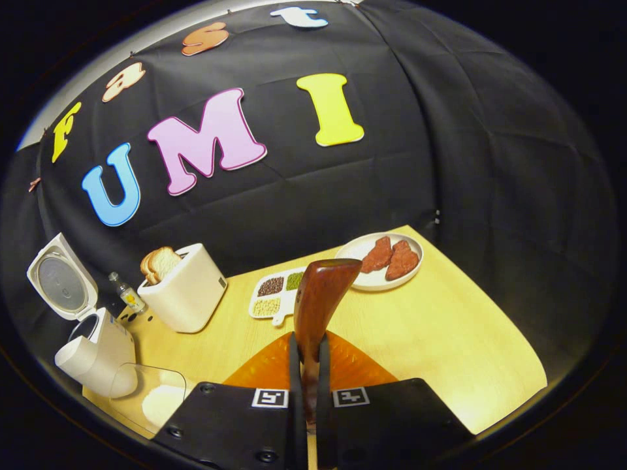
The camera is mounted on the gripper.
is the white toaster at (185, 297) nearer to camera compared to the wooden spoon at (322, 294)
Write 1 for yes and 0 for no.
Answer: 0
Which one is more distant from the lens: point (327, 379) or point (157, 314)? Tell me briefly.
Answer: Point (157, 314) lies farther out.
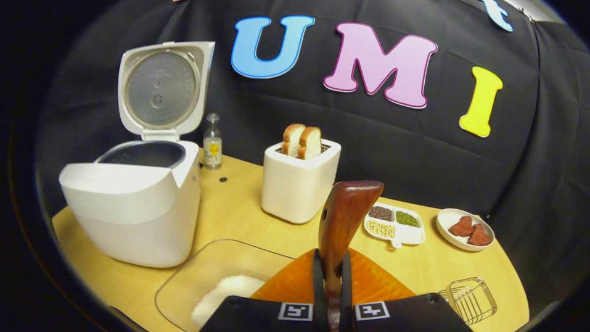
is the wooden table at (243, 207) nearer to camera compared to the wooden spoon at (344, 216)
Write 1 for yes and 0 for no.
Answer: 0
